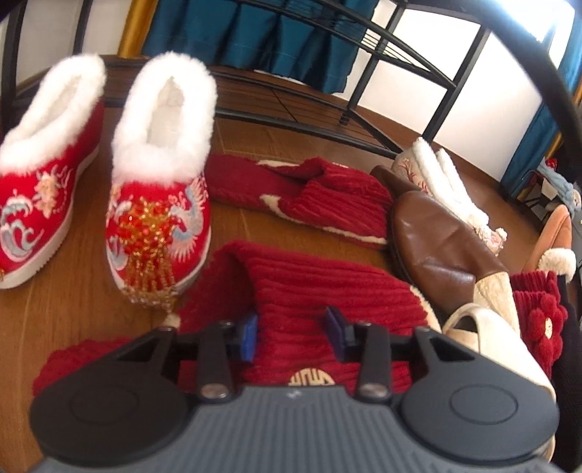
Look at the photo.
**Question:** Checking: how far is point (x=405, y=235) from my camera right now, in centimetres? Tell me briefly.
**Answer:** Point (x=405, y=235) sits 26.7 centimetres from the camera.

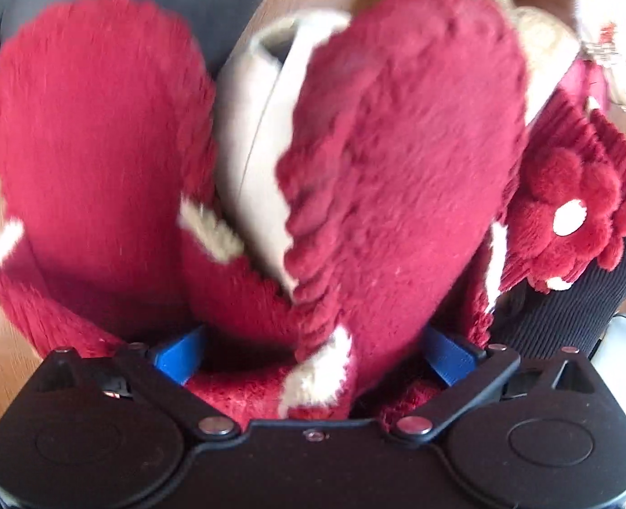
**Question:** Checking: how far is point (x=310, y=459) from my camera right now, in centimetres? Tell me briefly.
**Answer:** Point (x=310, y=459) sits 4.9 centimetres from the camera.

